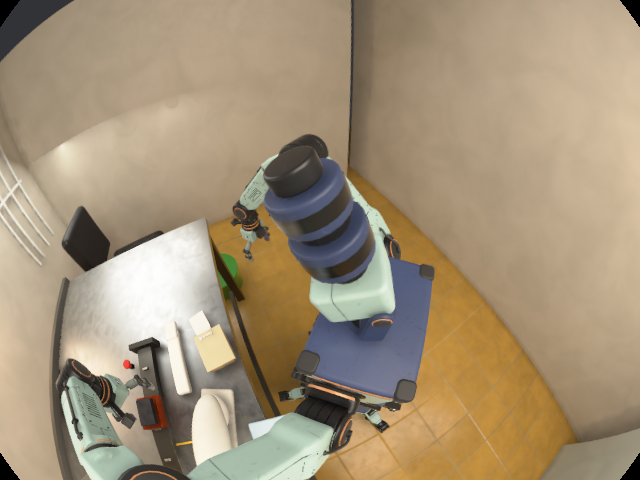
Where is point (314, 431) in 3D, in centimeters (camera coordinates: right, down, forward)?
(-0.8, 29.1, 26.7)

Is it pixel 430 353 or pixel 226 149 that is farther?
pixel 226 149

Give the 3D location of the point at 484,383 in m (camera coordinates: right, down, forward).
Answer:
(1.244, 1.085, 1.199)

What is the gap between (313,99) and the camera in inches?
77.41

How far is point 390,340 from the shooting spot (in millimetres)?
364

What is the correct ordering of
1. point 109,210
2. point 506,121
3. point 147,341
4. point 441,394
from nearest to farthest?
point 147,341 → point 506,121 → point 441,394 → point 109,210

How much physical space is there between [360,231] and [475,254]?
193.3 centimetres

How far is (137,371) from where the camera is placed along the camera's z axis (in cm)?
62.4

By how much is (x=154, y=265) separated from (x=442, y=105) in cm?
218.8

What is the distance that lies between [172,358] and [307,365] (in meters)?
0.66

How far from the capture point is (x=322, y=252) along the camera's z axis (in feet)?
0.73

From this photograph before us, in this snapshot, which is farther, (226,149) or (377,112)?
(377,112)

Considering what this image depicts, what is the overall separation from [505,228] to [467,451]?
5.372 feet

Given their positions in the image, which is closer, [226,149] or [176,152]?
[176,152]

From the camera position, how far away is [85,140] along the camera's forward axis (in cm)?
109.8

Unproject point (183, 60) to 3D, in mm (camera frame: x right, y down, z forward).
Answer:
(-1059, -1392, 1189)

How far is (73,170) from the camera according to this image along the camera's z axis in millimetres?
1158

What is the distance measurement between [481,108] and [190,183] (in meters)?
2.52

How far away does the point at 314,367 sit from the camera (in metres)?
0.34

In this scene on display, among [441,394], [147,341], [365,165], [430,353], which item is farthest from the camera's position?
[365,165]

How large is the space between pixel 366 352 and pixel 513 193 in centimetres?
155.4

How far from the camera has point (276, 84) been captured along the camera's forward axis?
1709mm

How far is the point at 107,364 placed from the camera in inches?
24.07
